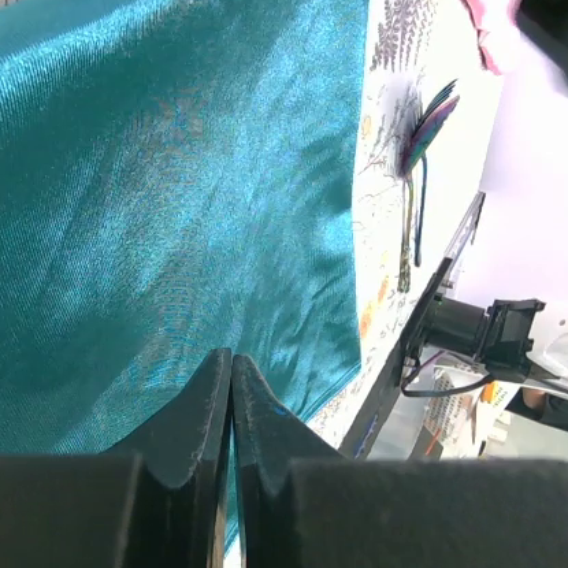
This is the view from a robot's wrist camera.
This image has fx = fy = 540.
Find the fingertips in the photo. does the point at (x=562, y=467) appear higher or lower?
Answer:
lower
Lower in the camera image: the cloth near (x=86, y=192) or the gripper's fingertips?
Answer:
the gripper's fingertips
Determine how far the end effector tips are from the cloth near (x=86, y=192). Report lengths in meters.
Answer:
0.061m
